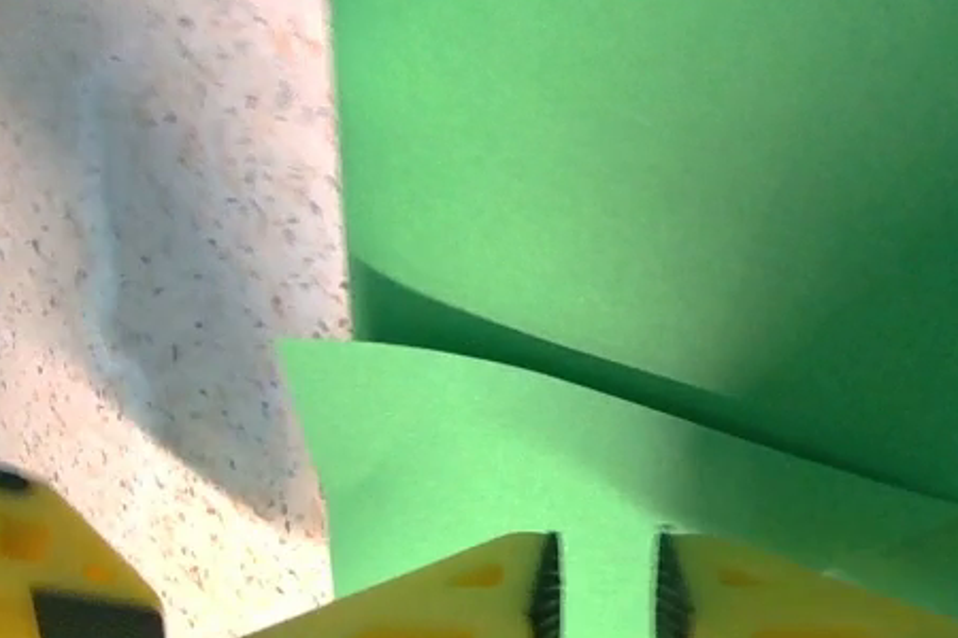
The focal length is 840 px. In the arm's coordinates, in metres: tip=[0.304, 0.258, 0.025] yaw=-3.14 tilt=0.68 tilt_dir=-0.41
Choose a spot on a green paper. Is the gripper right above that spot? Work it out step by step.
Green paper: pixel (446, 454)
Spot straight below the gripper: (692, 510)
Error right in the picture ≈ -0.046 m
Error up in the picture ≈ -0.004 m
Picture right, in the arm's axes = (cos(yaw), sin(yaw)) = (cos(-3.14), sin(-3.14)) = (-1.000, -0.002)
Picture up, in the arm's axes = (-sin(yaw), cos(yaw)) = (0.002, -1.000)
Move = error right × picture right + error up × picture up = -0.046 × (-1.000, -0.002) + (-0.004) × (0.002, -1.000) = (0.046, 0.004) m
New position = tip + move = (0.304, 0.258) + (0.046, 0.004) = (0.350, 0.262) m
Length of the move = √(0.046² + 0.004²) = 0.046 m
Lined up (within 0.02 m)? 0.046 ≥ 0.02, so no
